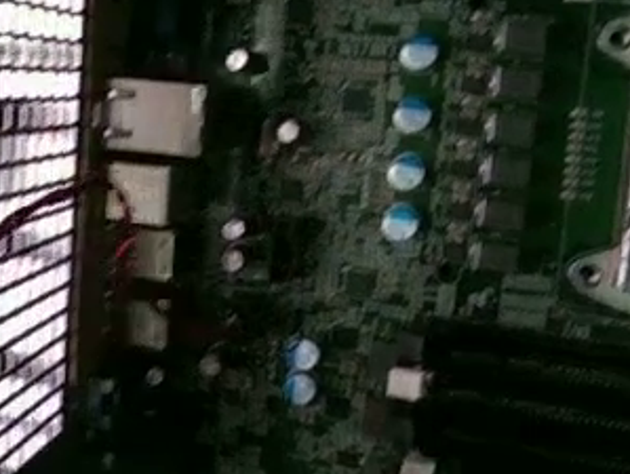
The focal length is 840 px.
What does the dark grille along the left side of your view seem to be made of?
The grille seems to be made of metal.
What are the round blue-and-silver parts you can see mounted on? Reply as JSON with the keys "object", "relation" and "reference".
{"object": "round blue-and-silver parts", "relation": "on", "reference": "green circuit board"}
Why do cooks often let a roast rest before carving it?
Resting helps the meat hold on to more of its juices when it is cut.
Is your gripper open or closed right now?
Can't tell, it's not in view.
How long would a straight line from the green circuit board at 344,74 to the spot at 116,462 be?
They're about 11.4 cm apart.
